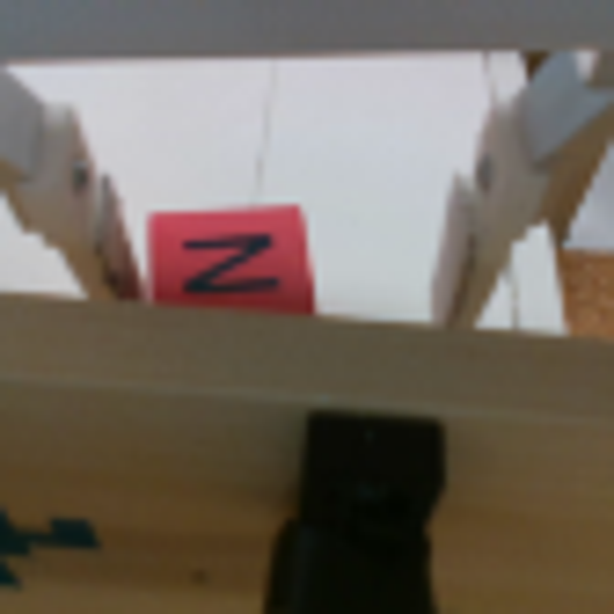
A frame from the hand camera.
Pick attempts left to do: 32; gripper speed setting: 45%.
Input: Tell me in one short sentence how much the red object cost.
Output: I can't tell its price from the photo.
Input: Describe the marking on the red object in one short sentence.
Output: It has a dark, handwritten-looking mark shaped like a letter Z or a sideways N.
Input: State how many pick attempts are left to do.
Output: 32 pick attempts
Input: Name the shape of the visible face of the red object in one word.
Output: Rectangular
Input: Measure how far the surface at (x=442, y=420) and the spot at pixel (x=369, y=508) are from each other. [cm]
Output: 1.7
